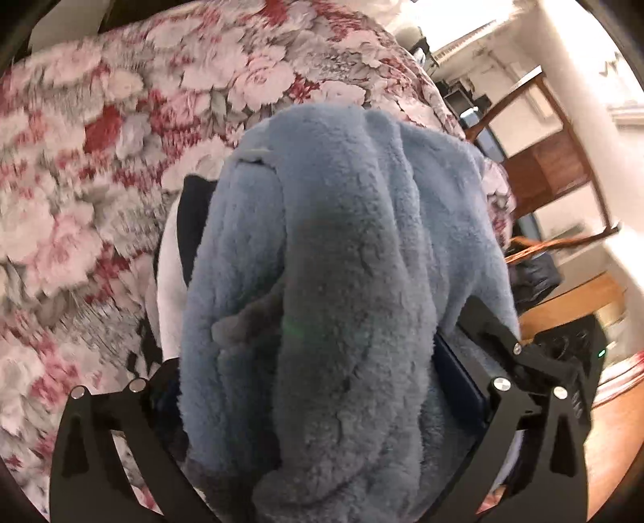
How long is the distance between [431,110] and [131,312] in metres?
0.479

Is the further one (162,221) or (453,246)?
(162,221)

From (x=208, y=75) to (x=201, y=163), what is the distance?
0.130 metres

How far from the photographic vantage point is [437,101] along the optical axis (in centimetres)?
30.8

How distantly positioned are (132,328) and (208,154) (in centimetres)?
20.1

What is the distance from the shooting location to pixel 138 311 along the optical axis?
0.175 meters

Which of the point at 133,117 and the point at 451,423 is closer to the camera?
the point at 451,423

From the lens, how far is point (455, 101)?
2280 mm

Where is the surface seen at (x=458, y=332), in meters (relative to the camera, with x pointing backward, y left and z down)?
(-0.095, -0.062, 0.030)

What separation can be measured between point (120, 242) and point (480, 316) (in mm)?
278

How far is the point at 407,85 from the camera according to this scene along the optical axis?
297 millimetres

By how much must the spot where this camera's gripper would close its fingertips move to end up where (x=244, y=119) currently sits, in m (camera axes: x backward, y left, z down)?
(-0.121, 0.089, -0.209)

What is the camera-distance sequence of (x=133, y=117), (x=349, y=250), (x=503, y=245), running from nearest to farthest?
1. (x=349, y=250)
2. (x=133, y=117)
3. (x=503, y=245)

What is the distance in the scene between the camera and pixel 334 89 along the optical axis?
0.852ft

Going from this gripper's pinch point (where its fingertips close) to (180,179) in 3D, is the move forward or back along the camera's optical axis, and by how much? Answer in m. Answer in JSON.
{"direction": "forward", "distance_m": 0.100}

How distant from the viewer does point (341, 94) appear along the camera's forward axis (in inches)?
10.33

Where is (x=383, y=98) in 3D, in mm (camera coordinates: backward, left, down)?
(-281, -91, -232)

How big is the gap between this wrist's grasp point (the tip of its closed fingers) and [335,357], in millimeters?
76

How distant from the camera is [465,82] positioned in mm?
2072

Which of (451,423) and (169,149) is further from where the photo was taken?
(169,149)

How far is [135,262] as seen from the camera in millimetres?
187

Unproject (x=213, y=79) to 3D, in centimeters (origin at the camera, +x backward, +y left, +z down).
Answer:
(-22.9, 13.3, -23.6)

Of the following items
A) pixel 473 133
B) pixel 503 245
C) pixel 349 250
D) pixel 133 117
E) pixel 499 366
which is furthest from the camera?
pixel 473 133

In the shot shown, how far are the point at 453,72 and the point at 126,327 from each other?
3.540 meters

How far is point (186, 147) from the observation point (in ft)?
0.771

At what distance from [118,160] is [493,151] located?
1.473m

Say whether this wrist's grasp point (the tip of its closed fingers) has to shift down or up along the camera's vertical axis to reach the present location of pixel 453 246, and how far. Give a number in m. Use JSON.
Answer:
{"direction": "up", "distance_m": 0.042}
